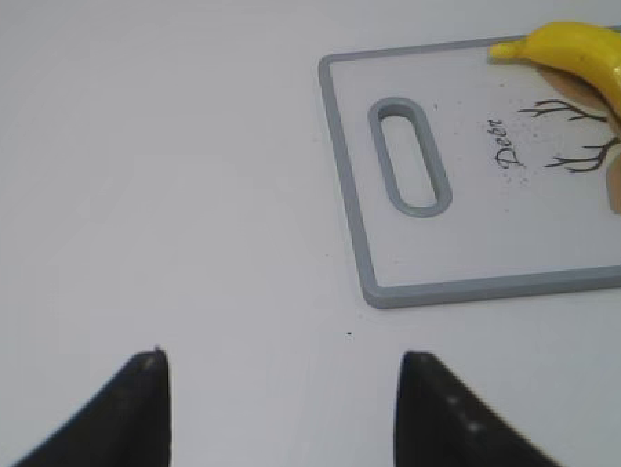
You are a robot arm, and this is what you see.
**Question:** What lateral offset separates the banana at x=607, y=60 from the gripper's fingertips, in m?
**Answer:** Right by 0.223 metres

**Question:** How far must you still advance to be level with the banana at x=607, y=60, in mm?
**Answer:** 369 millimetres

